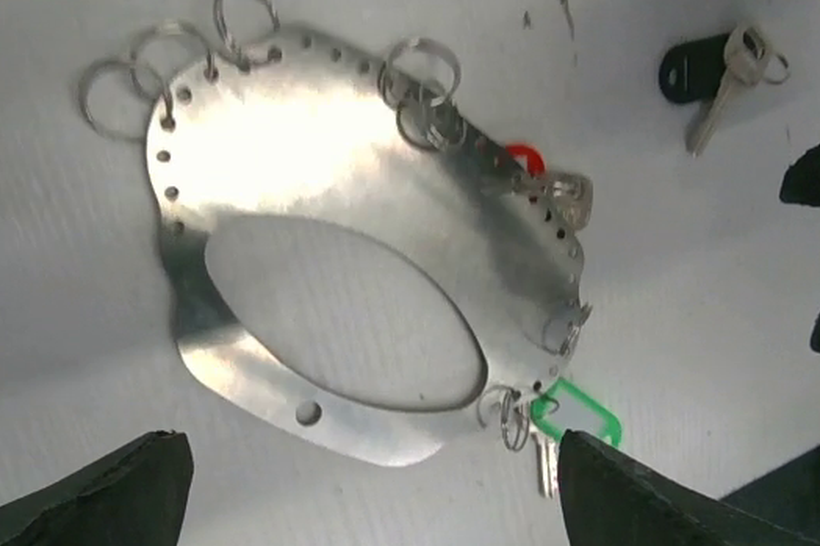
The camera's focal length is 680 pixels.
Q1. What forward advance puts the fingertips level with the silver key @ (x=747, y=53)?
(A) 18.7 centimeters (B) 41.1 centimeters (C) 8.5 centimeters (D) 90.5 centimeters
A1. A

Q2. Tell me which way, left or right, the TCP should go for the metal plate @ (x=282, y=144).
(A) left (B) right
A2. A

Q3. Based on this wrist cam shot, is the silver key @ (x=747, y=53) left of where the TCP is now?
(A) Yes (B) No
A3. B

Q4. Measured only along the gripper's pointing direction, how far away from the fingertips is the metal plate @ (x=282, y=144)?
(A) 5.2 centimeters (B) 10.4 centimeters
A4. B

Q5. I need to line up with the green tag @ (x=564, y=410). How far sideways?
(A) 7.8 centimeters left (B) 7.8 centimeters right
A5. B

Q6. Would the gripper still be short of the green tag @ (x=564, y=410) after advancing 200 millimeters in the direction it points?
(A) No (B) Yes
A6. A

